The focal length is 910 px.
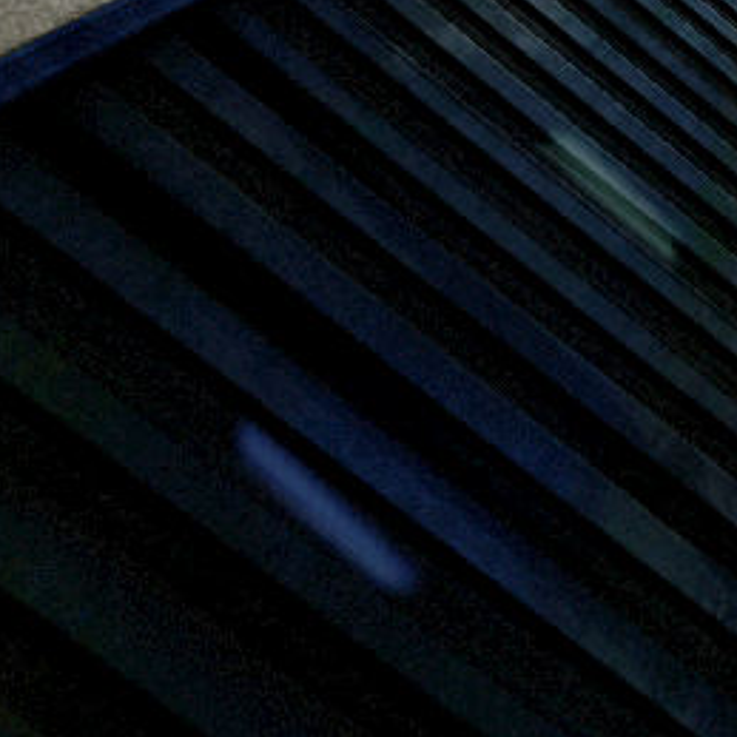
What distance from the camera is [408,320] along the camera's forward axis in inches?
91.4

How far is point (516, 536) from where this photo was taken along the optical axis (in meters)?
2.09

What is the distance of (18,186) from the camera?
2.06 meters

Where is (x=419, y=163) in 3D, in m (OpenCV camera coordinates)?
(0.16, -0.60, 2.61)

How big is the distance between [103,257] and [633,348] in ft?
4.74

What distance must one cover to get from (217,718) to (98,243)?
3.34ft

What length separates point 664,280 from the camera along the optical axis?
9.15 feet

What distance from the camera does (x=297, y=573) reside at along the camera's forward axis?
73.1 inches

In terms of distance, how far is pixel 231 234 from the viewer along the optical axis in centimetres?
222

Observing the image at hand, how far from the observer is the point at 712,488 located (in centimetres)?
242

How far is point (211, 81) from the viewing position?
96.2 inches

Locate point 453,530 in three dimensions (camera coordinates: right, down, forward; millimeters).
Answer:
(203, 356, 2039)

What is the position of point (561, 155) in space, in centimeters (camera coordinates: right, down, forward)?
(65, -71, 293)

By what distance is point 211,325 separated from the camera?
6.78 feet
